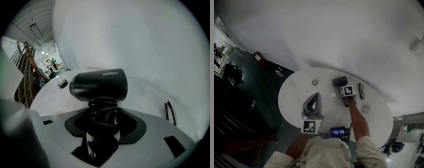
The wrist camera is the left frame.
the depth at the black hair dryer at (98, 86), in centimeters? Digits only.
9.2

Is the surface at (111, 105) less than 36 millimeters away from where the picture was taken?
no

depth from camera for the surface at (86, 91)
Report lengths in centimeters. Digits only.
9.5

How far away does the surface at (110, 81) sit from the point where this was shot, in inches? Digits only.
3.6

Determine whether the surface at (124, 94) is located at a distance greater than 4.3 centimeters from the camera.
yes

